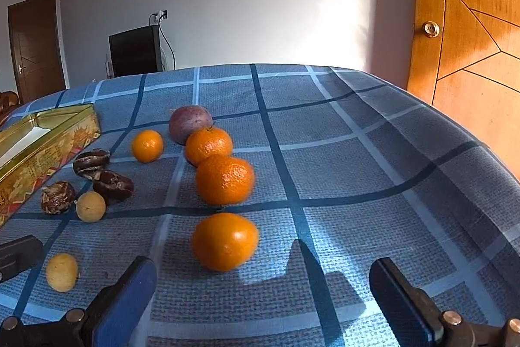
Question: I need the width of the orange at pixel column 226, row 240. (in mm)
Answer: The real width of the orange at pixel column 226, row 240 is roughly 41mm.

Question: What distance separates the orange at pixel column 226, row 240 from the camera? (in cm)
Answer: Measured from the camera, the orange at pixel column 226, row 240 is 14.8cm away.

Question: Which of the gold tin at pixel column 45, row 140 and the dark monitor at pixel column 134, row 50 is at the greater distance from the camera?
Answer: For the gold tin at pixel column 45, row 140 versus the dark monitor at pixel column 134, row 50, the deeper object is the dark monitor.

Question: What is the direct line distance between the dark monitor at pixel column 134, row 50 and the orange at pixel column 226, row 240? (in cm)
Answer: The Euclidean distance from the dark monitor at pixel column 134, row 50 to the orange at pixel column 226, row 240 measures 213.4cm.

